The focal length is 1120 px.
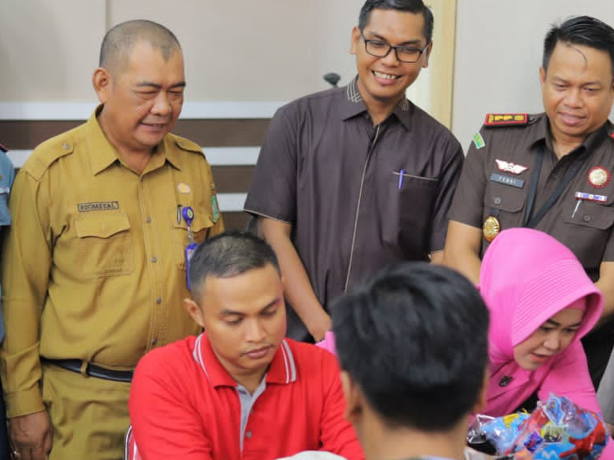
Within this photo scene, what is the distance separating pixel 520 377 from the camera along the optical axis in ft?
8.80

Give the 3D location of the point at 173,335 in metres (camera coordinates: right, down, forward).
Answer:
(-0.36, 0.28, 2.96)

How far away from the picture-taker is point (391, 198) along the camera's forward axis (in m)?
3.34

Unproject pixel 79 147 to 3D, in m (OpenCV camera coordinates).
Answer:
(-0.61, -0.22, 2.99)

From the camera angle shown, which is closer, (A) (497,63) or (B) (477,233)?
(B) (477,233)

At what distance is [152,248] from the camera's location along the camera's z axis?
2.97 metres

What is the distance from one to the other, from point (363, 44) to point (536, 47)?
92 cm

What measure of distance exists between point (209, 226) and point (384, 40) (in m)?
0.73

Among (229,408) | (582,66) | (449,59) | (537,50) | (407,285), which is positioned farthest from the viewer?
(449,59)

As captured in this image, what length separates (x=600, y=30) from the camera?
3.07 metres

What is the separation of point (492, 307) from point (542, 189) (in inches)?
24.4

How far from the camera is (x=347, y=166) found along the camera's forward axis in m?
3.36

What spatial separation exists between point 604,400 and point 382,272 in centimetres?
163

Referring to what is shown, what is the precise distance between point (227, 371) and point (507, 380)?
69cm

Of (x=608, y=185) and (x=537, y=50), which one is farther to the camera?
(x=537, y=50)

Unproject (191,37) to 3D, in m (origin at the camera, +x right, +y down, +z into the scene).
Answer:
(-0.64, -1.06, 6.20)

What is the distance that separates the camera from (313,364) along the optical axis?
2627 millimetres

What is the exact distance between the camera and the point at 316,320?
3.22 m

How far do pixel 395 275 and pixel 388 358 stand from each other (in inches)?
5.3

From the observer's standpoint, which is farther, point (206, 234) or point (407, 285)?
point (206, 234)

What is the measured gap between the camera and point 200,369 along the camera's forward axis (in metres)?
2.53

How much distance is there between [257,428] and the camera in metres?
2.55

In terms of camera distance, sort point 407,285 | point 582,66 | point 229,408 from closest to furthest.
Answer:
1. point 407,285
2. point 229,408
3. point 582,66
